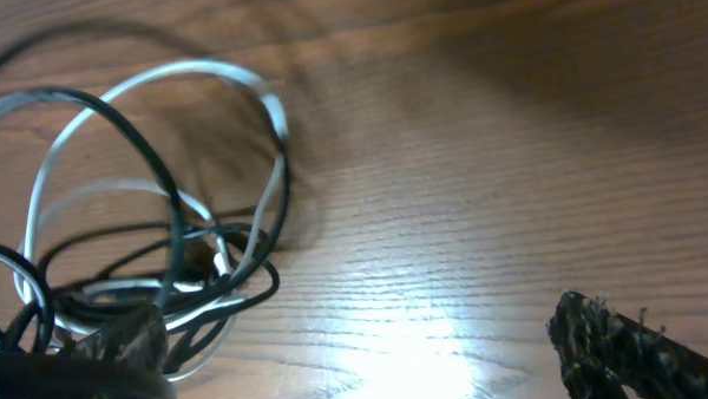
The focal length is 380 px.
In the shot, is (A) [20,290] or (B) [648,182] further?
(A) [20,290]

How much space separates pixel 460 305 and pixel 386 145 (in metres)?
0.10

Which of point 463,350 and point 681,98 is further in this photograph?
point 463,350

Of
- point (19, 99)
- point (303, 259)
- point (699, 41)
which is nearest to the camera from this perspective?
point (699, 41)

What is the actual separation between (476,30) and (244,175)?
0.15m

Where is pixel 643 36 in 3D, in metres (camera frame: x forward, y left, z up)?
(0.174, -0.132, 0.075)

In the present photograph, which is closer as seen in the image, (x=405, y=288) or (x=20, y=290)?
(x=405, y=288)

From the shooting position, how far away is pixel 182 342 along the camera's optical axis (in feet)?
0.86

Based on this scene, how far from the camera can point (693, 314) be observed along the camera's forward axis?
7.13 inches

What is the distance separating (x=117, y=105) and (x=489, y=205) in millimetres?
250

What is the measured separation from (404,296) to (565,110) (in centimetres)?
12.8

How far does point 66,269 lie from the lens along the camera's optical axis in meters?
0.29

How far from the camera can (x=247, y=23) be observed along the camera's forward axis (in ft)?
0.74

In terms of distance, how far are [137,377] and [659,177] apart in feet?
0.72

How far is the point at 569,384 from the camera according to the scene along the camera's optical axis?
0.09 metres

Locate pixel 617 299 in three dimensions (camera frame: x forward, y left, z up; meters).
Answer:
(0.189, -0.131, -0.049)

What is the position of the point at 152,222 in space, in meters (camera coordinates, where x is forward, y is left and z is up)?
(0.262, 0.139, -0.016)

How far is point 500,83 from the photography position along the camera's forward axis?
19.3 cm

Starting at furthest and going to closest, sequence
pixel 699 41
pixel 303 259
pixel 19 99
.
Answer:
pixel 19 99, pixel 303 259, pixel 699 41

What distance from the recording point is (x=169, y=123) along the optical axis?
24.9 cm

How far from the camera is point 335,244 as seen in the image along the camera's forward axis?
0.23 m

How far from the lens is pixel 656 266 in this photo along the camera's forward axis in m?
0.18

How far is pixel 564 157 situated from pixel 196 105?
0.21m
